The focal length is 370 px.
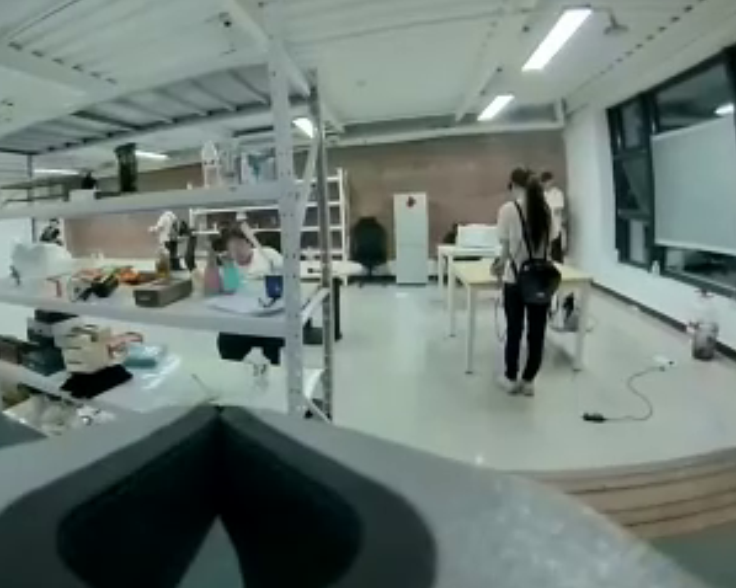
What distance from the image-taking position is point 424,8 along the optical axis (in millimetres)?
2535

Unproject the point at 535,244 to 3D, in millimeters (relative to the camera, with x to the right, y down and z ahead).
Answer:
(1146, -299, 2628)

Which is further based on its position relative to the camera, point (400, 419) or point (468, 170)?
point (468, 170)

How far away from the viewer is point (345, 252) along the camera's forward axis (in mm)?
6184

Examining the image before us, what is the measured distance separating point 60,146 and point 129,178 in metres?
1.146

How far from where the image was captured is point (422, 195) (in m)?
5.925

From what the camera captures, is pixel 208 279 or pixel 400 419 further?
pixel 400 419

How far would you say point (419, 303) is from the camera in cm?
528.3

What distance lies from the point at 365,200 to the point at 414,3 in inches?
142.71

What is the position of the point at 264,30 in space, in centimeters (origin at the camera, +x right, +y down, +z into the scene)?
(-61.0, -186.5, 217.7)

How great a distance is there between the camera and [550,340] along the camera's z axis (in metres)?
3.853

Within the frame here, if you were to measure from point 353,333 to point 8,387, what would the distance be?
3.248 meters

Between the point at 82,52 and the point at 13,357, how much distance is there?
2554 mm

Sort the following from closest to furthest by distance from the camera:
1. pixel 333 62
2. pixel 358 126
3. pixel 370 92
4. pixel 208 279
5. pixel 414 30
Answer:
pixel 208 279
pixel 414 30
pixel 333 62
pixel 370 92
pixel 358 126

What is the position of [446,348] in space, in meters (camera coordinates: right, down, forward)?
(0.748, 0.511, 3.759)

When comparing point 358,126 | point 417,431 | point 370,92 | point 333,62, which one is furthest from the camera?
point 358,126

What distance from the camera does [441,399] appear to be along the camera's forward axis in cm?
281.9

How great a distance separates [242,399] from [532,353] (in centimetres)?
215.8

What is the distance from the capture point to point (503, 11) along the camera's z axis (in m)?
2.597

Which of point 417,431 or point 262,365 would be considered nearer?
point 262,365

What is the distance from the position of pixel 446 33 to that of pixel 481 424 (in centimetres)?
311.9

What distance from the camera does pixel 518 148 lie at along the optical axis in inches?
219.48

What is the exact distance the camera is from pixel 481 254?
186.64 inches
